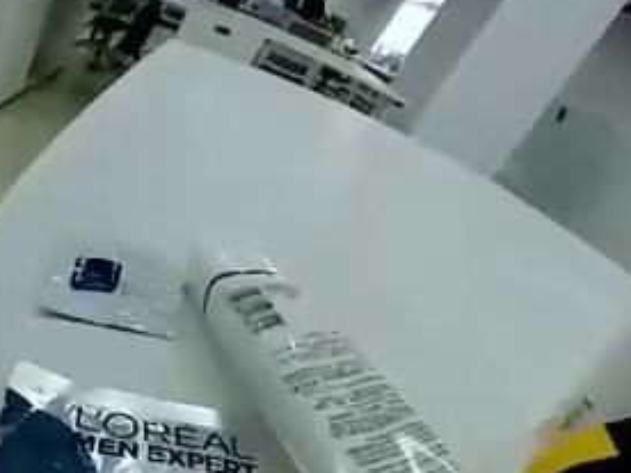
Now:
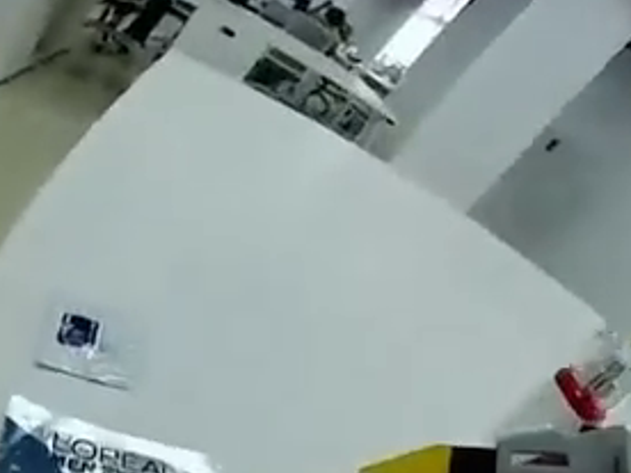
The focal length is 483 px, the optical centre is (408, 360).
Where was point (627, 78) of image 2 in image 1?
[628, 41]
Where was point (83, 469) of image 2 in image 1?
[121, 452]
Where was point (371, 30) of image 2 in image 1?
[364, 23]
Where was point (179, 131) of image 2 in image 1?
[197, 101]
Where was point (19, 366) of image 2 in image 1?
[21, 321]
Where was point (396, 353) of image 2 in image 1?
[471, 306]
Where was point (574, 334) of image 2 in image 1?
[622, 293]
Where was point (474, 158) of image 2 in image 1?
[486, 135]
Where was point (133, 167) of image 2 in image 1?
[154, 131]
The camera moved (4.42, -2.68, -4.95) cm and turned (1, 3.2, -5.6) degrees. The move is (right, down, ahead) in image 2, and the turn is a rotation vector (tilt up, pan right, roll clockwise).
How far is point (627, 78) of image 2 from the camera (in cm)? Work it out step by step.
Match in image 1: (628, 41)
Lens distortion: too large to triangulate
Estimated depth ≈ 299.3 cm
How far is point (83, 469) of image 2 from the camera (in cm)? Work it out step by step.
Match in image 1: (121, 452)
Lens distortion: too large to triangulate
Estimated depth ≈ 17.6 cm
